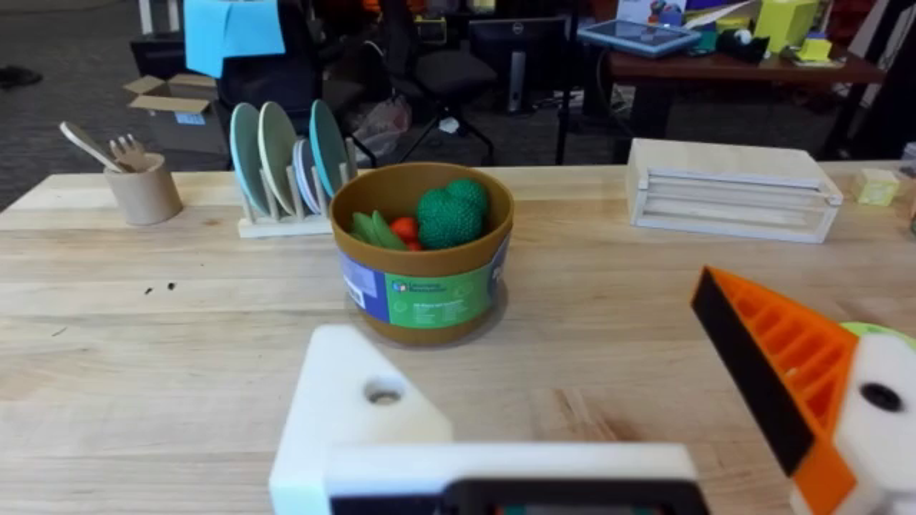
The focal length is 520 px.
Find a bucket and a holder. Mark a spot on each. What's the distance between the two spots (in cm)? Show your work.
Bucket: pixel (421, 292), depth: about 36.3 cm
Holder: pixel (145, 190), depth: about 54.1 cm
Difference in the image plane: about 31.3 cm
Depth difference = 54.1 - 36.3 = 17.8 cm
Distance = sqrt(difference in the image plane^2 + depth difference^2) = sqrt(31.3^2 + 17.8^2) = 36.0 cm
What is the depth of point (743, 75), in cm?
136.1
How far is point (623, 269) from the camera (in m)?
0.486
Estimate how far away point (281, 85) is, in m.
1.900
